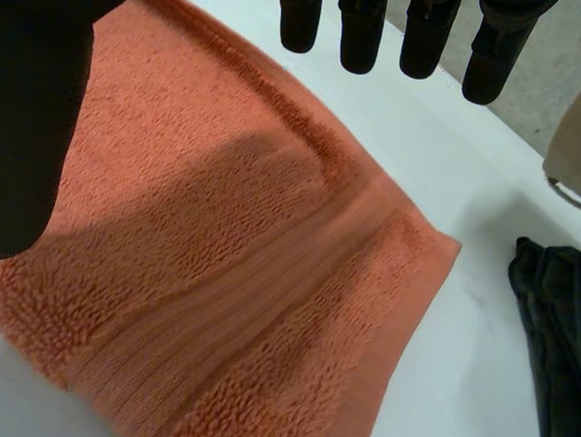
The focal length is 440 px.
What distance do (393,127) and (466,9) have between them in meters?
0.306

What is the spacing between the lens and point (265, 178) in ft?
0.698

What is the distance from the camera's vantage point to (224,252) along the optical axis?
0.175 metres

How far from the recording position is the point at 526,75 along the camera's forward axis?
53.8 centimetres

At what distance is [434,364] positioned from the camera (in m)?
0.208

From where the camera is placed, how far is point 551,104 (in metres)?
0.536

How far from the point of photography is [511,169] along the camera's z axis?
44.7cm

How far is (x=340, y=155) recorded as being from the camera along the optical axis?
0.810ft

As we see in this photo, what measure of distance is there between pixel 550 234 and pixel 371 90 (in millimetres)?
199

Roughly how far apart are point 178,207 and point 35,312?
0.221 feet

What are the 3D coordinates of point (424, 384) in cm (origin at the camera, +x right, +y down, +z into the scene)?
(6.0, 7.4, 19.6)

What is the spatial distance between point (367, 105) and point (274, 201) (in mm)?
179

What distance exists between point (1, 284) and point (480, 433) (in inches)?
7.82

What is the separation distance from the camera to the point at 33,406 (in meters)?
0.116

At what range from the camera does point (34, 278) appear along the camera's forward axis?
0.133 m

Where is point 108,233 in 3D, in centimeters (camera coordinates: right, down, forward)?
(-6.5, 0.5, 15.6)

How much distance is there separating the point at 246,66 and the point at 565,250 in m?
0.219

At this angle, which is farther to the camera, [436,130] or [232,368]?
[436,130]

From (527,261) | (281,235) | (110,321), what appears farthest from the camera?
(527,261)

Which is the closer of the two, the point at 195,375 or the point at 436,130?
the point at 195,375

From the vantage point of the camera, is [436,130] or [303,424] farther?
[436,130]

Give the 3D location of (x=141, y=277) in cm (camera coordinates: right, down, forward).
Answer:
(-5.1, 2.0, 15.0)

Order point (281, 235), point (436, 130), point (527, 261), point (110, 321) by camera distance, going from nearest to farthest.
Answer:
1. point (110, 321)
2. point (281, 235)
3. point (527, 261)
4. point (436, 130)
